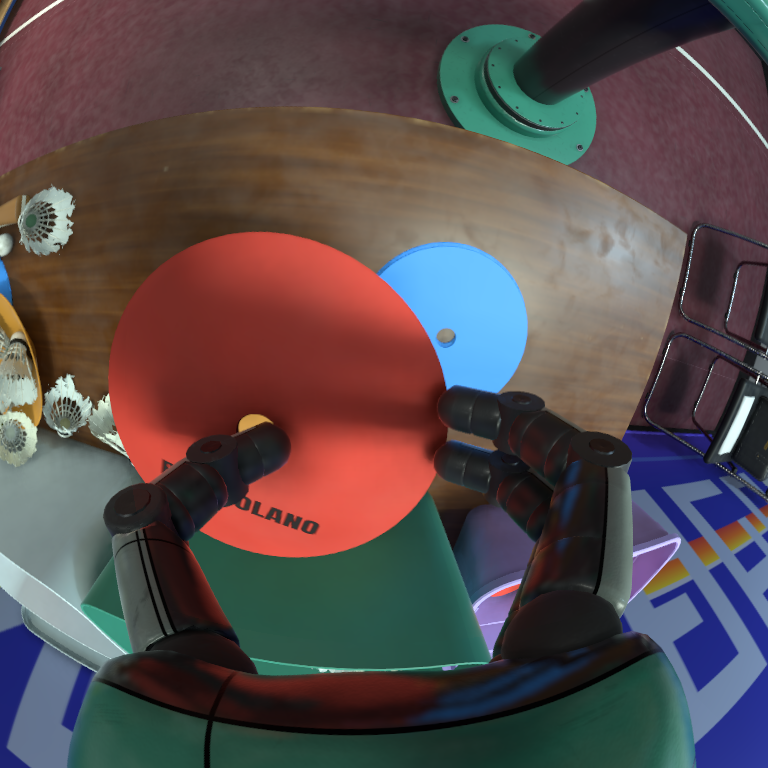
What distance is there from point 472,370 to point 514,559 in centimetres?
18.6

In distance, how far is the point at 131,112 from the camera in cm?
60.1

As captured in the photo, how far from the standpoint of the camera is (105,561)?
0.631ft

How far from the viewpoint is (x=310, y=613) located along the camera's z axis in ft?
0.583

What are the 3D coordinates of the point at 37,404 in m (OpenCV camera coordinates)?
(-0.407, 0.024, 0.233)

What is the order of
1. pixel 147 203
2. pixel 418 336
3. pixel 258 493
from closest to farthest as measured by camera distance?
1. pixel 418 336
2. pixel 258 493
3. pixel 147 203

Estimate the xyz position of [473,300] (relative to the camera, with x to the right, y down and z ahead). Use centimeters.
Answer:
(7.2, -6.7, 25.4)

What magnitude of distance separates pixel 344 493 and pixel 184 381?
0.263 ft

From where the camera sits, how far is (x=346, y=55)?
0.623 meters

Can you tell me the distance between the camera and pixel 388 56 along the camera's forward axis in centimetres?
63.1

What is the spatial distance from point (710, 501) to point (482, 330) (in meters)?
1.295

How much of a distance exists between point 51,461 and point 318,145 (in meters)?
0.441

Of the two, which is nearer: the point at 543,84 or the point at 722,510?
the point at 543,84

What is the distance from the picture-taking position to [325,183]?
0.700 feet

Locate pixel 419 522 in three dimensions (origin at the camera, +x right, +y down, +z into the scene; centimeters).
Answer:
(3.2, 12.5, 27.9)

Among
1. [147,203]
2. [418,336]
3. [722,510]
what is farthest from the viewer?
[722,510]

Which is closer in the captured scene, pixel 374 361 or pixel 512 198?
pixel 374 361

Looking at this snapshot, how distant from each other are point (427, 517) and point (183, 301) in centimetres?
26.7

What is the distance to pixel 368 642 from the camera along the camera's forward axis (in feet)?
0.533

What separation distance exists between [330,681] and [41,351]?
467mm

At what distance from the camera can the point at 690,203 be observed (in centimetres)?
80.6

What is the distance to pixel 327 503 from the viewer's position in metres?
0.136
